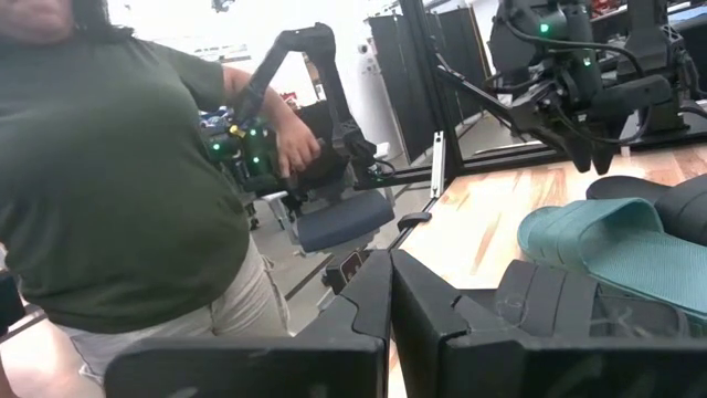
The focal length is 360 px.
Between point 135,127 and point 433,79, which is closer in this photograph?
point 135,127

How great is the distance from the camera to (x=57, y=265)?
0.479m

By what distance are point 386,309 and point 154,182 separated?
22.03 inches

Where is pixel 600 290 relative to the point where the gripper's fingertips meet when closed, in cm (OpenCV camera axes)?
(18.9, 5.4, 18.0)

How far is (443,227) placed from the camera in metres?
0.586

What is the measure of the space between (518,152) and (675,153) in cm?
27.1

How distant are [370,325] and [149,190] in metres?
0.561

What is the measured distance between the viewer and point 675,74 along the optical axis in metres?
0.550

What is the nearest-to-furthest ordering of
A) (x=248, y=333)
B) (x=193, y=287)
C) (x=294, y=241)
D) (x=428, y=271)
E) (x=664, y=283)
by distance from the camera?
(x=428, y=271), (x=664, y=283), (x=193, y=287), (x=248, y=333), (x=294, y=241)

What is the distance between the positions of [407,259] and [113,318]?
58.3cm

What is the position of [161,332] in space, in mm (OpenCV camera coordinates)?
(-305, 208, 563)

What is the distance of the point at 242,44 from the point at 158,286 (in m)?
4.134

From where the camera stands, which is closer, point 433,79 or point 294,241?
point 433,79

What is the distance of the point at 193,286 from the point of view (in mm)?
587

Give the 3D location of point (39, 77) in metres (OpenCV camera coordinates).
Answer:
(-0.413, -0.160, 0.465)

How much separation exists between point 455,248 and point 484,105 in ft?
1.165

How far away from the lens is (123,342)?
21.21 inches

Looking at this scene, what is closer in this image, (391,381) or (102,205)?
(391,381)

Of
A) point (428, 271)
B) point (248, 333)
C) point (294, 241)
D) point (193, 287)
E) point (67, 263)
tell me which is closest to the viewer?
point (428, 271)

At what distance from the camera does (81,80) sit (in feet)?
1.610

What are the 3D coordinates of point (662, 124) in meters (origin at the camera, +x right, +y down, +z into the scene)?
(0.502, -0.124, 0.581)

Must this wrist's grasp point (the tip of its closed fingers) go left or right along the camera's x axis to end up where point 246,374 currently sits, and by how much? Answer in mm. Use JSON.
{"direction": "left", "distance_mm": 22}

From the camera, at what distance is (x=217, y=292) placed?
2.040ft

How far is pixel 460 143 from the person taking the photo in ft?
2.573

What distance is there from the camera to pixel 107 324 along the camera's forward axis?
1.707 ft

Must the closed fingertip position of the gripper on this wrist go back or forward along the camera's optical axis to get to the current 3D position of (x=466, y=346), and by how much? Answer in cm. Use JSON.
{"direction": "back", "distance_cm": 5.6}

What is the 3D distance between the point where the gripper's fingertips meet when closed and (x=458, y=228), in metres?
0.476
